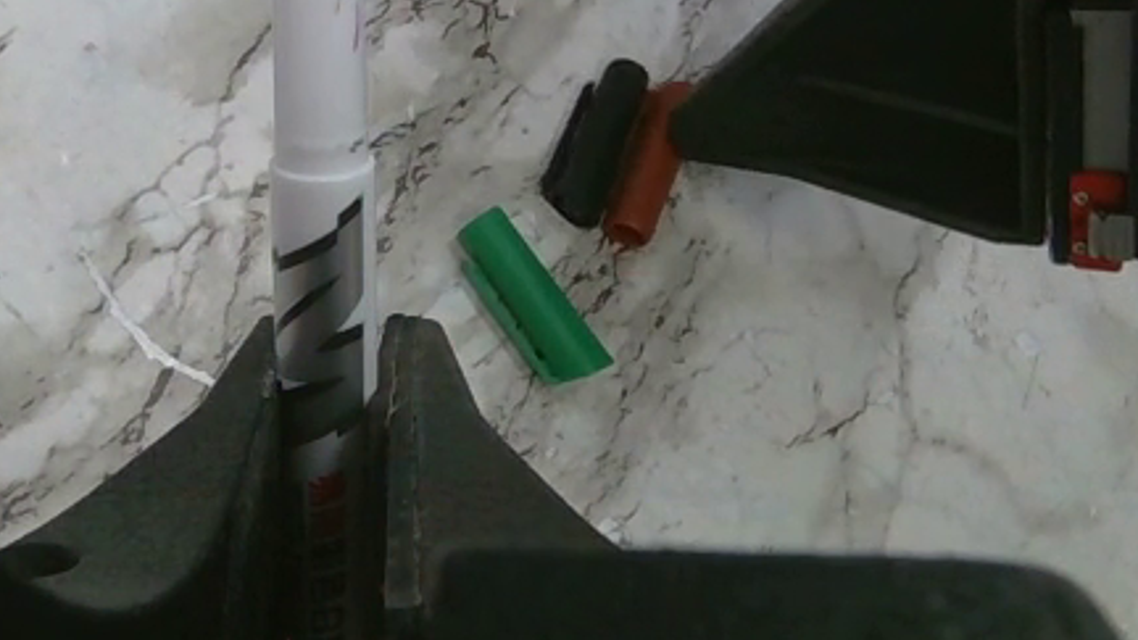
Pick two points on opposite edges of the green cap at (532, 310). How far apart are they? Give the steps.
True size ≈ 3.9 cm
Endpoints: (469, 225), (581, 376)
Apparent size = √((581 − 469)² + (376 − 225)²) = 188 px
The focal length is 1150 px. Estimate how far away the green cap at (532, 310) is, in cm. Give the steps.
Depth = focal length × true size ÷ apparent size = 1150 × 3.9 ÷ 188 = 23.9 cm
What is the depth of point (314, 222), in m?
0.104
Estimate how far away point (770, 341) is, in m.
0.267
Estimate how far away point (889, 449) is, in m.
0.267
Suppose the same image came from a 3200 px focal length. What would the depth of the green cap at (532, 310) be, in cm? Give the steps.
Depth = focal length × true size ÷ apparent size = 3200 × 3.9 ÷ 188 = 66.4 cm
